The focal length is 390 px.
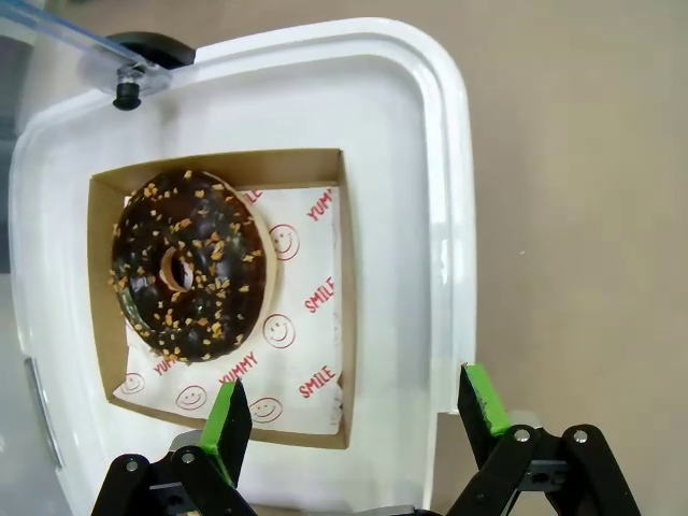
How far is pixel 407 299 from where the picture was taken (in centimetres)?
18.0

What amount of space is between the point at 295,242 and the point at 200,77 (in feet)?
0.32

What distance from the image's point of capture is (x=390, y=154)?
176mm

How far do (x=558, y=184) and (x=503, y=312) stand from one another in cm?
6.9

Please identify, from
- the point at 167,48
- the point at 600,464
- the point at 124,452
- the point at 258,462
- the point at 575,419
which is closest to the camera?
the point at 600,464

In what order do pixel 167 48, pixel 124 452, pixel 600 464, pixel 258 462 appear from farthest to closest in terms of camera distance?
pixel 124 452, pixel 258 462, pixel 167 48, pixel 600 464

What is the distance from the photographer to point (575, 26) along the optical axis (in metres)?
0.16

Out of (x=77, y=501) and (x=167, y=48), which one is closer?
(x=167, y=48)

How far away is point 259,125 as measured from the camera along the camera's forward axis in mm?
187

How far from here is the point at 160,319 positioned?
168mm

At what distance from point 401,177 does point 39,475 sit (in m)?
0.36

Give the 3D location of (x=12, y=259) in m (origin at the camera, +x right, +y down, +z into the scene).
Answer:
(-0.249, -0.003, 0.217)

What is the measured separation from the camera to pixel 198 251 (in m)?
0.16

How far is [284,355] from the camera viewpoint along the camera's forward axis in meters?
0.20

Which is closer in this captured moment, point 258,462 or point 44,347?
point 258,462

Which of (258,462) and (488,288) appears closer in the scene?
(488,288)

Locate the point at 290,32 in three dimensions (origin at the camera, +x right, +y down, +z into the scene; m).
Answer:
(-0.025, -0.108, 0.159)

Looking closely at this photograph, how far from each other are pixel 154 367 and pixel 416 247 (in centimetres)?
16.4

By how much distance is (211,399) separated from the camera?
203mm

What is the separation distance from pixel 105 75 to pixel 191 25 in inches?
3.26

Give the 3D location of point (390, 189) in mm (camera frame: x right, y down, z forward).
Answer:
(22, -34, 178)

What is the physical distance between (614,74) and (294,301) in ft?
0.69

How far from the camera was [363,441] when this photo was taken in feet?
0.62
